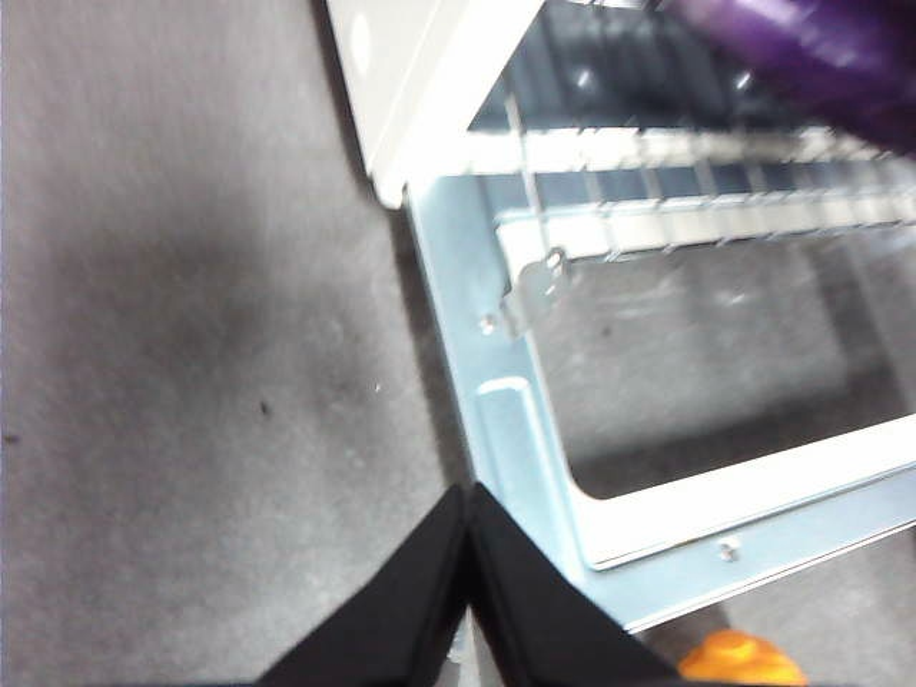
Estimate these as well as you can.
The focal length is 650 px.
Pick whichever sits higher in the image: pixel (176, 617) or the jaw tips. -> In the image, the jaw tips appear higher than pixel (176, 617).
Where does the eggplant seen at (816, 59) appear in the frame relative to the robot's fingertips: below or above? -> The eggplant seen at (816, 59) appears above the robot's fingertips in the frame.
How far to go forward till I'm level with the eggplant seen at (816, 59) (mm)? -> 171 mm along the approach axis.
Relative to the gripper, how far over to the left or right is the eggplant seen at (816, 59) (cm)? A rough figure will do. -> Roughly 13 cm to the right for the eggplant seen at (816, 59).
